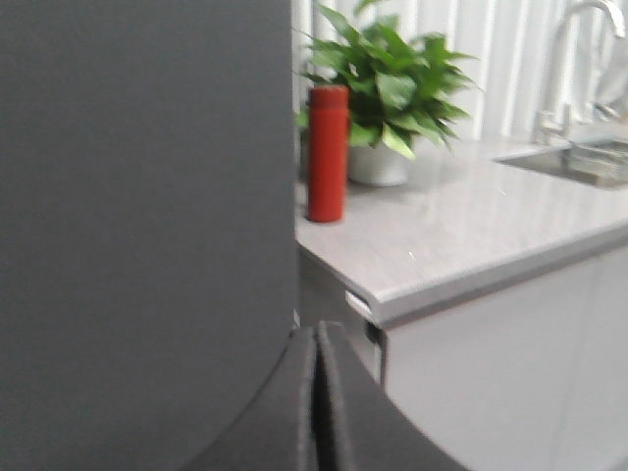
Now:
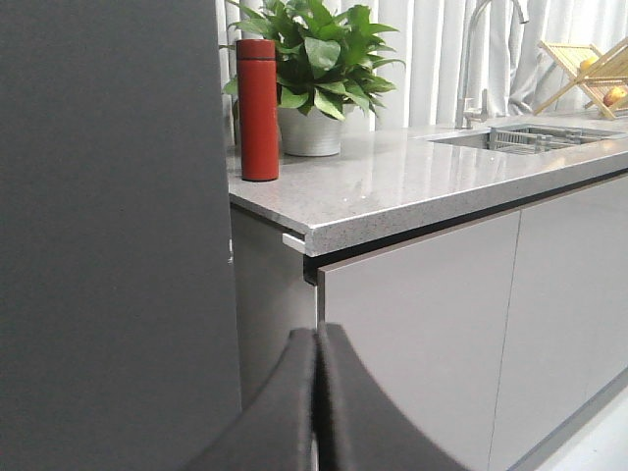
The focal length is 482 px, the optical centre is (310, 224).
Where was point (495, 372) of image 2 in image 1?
[559, 417]
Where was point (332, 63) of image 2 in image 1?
[404, 100]
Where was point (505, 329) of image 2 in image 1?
[574, 375]
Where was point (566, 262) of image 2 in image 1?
out of view
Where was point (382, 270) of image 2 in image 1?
[446, 331]
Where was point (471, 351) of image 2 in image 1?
[536, 400]
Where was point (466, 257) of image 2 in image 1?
[537, 311]
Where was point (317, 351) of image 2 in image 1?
on the gripper
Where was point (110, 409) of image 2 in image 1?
out of view
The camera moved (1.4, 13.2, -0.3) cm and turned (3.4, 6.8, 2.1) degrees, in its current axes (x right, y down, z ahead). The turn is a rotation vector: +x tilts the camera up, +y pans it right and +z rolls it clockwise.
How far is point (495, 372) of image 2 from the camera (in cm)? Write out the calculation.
Same point in image 1: (559, 417)
Lens distortion: small
Corrected for the turn = (559, 417) rotated by (-3.4, -6.8, -2.1) degrees = (503, 432)
Parallax in y = 432 - 372 = 60 px
Pixels from centre = 432 - 224 = 208 px
Depth = (focal length × move down - pixels from centre × move ahead) / parallax = (482 × 13.2 - 208 × (-0.3)) / 60 = (6362.4 - (-62.4)) / 60 = 6424.8 / 60 = 107.1 cm
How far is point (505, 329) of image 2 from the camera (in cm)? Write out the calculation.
Same point in image 1: (574, 375)
Lens distortion: small
Corrected for the turn = (574, 375) rotated by (-3.4, -6.8, -2.1) degrees = (514, 389)
Parallax in y = 389 - 329 = 60 px
Pixels from centre = 389 - 224 = 165 px
Depth = (focal length × move down - pixels from centre × move ahead) / parallax = (482 × 13.2 - 165 × (-0.3)) / 60 = (6362.4 - (-49.5)) / 60 = 6411.9 / 60 = 106.9 cm
